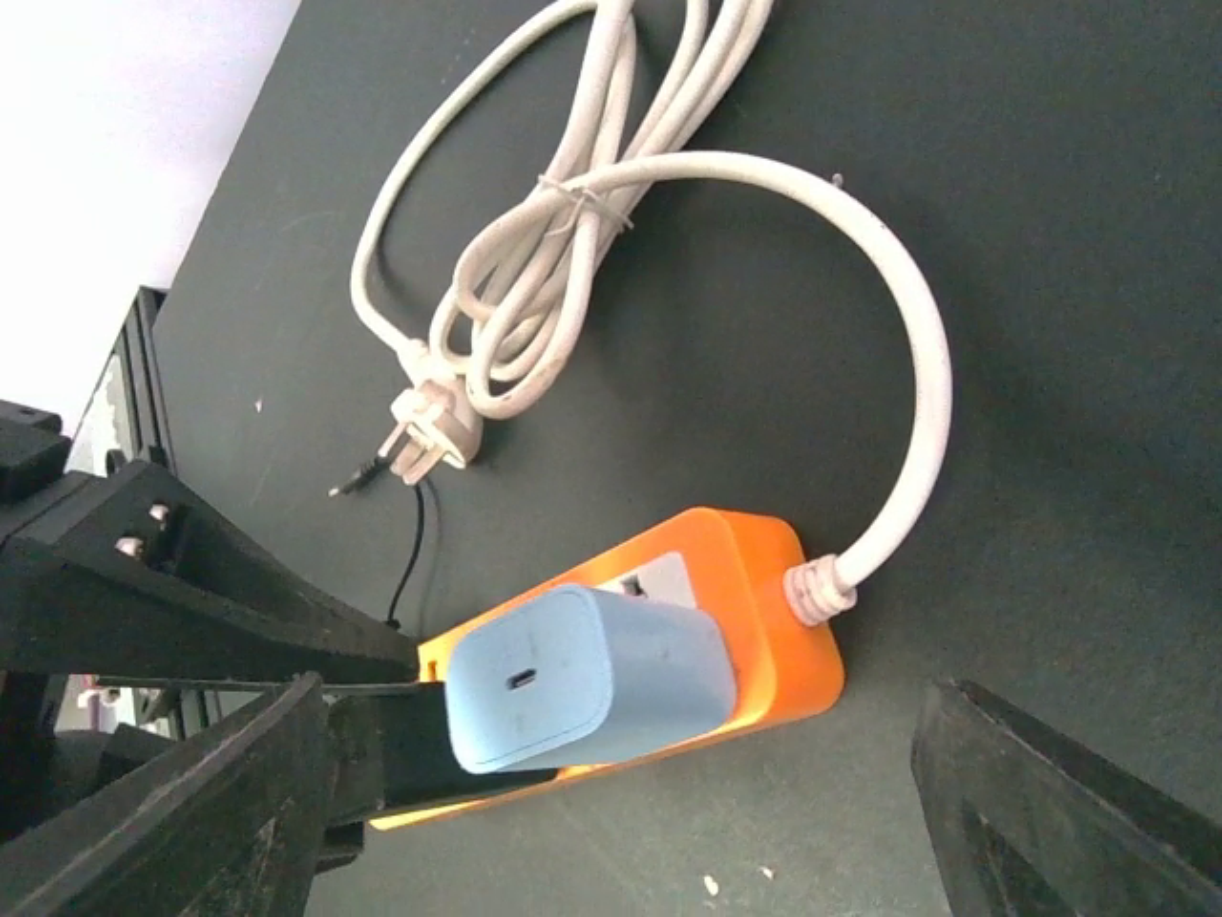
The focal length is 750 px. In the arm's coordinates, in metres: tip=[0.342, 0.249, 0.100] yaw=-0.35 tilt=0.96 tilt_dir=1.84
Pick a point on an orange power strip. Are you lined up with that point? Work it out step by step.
Orange power strip: pixel (736, 554)
Spot straight below the gripper: (897, 701)
Error right in the image ≈ -0.018 m
Error up in the image ≈ 0.030 m
Image right, in the arm's axes = (cos(yaw), sin(yaw)) = (cos(-0.35), sin(-0.35)) = (0.939, -0.343)
Image up, in the arm's axes = (-sin(yaw), cos(yaw)) = (0.343, 0.939)
Move = error right × image right + error up × image up = -0.018 × (0.939, -0.343) + 0.030 × (0.343, 0.939) = (-0.007, 0.034) m
Target = tip + move = (0.342, 0.249) + (-0.007, 0.034) = (0.335, 0.283) m
Length of the move = √((-0.007)² + 0.034²) = 0.035 m
Lined up (within 0.02 m)? 0.035 ≥ 0.02, so no
